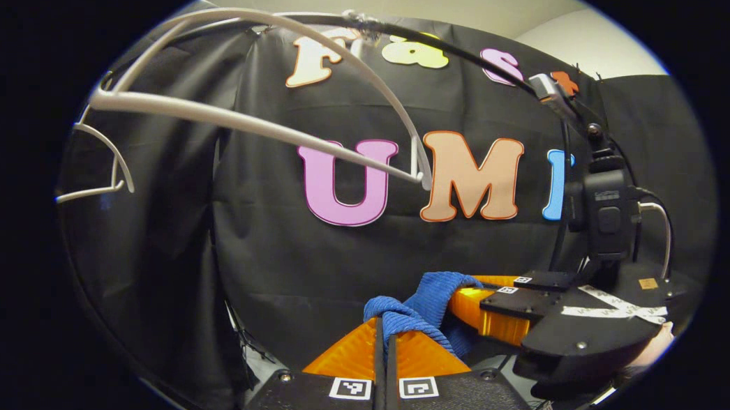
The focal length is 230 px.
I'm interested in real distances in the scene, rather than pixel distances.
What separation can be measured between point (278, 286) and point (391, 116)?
2.164 ft

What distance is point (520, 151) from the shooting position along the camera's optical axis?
1.777ft

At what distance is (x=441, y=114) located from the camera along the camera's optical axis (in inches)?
22.10

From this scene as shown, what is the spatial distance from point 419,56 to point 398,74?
11.9 centimetres

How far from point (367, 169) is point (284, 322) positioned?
57.5 cm

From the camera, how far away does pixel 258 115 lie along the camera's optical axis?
2.130ft

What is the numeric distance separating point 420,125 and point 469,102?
188 mm

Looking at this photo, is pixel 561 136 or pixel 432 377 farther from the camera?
pixel 561 136

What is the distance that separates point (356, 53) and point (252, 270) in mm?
870

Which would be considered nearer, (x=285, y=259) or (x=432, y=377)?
(x=432, y=377)

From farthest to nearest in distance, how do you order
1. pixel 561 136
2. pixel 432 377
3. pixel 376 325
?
1. pixel 561 136
2. pixel 376 325
3. pixel 432 377

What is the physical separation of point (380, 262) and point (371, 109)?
494 mm

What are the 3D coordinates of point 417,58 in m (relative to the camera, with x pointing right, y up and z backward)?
(0.153, 0.543, -0.565)

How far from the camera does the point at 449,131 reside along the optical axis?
22.11 inches

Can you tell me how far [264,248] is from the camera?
634mm

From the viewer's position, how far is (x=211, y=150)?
60.2cm

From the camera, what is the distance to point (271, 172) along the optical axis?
0.642 metres

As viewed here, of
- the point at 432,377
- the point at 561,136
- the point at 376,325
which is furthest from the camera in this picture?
the point at 561,136

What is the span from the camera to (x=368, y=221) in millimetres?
604

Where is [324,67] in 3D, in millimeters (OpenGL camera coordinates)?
(-144, 513, -601)

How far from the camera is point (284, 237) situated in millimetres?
631

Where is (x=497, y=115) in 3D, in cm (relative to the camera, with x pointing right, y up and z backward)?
(39.5, 32.3, -54.9)
